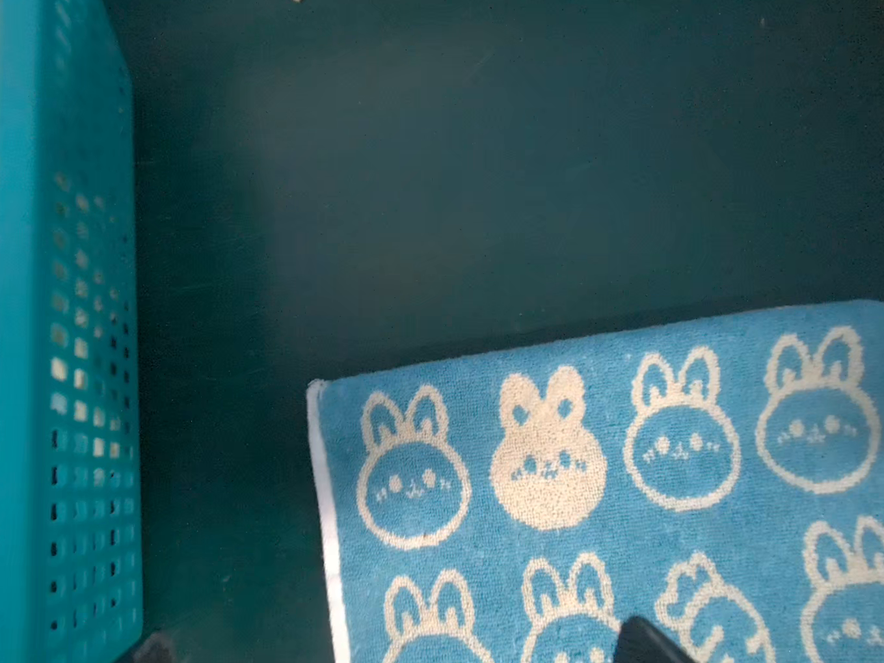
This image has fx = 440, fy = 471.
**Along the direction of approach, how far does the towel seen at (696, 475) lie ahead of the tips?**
Approx. 9.6 cm

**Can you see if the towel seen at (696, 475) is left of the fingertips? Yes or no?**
No

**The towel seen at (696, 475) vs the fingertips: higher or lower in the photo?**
Higher

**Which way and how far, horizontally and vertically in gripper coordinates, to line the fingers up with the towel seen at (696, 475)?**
13.9 cm right, 3.2 cm down

